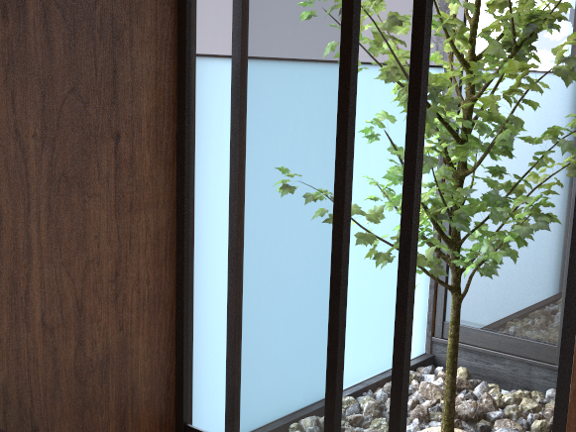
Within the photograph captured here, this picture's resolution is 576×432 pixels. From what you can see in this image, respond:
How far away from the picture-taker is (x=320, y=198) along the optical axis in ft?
9.56

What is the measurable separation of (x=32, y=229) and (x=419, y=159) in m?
1.25

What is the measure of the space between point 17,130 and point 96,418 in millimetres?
1083

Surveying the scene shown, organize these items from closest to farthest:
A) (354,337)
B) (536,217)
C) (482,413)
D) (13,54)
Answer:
(13,54), (354,337), (536,217), (482,413)

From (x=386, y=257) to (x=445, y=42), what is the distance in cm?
115

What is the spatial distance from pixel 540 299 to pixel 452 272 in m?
1.08

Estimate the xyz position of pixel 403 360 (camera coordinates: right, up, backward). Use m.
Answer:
(0.37, -0.46, -2.81)

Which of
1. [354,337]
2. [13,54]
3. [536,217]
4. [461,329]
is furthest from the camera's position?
[461,329]

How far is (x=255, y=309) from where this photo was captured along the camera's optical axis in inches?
124

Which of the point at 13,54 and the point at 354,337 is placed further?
the point at 354,337

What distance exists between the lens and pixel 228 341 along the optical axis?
3.25m

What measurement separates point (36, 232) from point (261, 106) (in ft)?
2.83

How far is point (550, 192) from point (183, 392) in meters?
1.82

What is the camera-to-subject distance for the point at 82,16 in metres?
2.88

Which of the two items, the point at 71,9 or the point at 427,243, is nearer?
the point at 71,9

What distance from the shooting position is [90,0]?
2898mm

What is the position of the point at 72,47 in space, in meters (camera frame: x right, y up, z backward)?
(-0.70, 0.55, -2.86)

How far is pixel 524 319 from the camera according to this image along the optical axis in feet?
15.5

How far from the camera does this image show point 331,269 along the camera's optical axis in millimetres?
2893

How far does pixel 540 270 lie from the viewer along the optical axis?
4655 millimetres

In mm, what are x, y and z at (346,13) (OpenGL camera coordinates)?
(181, 626, -2754)

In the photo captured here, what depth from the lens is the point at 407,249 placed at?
276 centimetres

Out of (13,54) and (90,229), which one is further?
(90,229)
